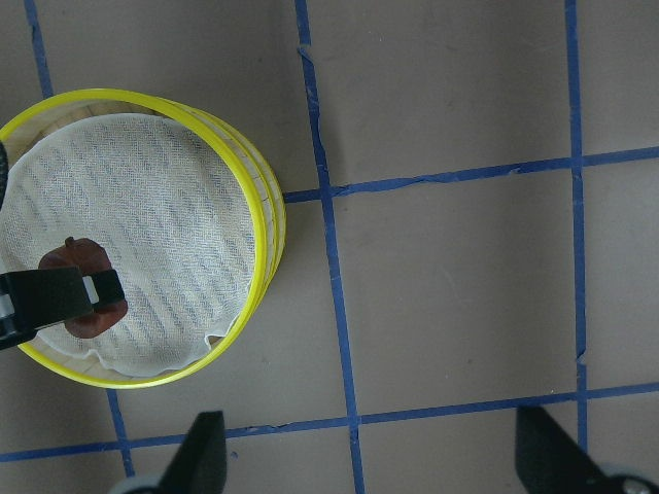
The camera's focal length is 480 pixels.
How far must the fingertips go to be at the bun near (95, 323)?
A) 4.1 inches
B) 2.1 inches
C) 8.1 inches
C)

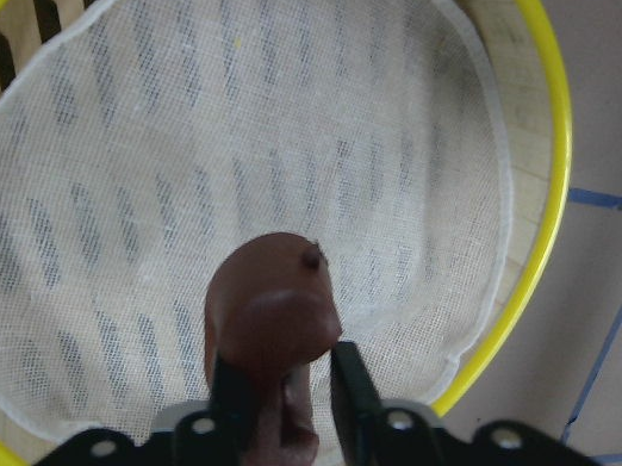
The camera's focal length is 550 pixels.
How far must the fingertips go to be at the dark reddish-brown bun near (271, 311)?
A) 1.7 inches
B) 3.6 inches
A)

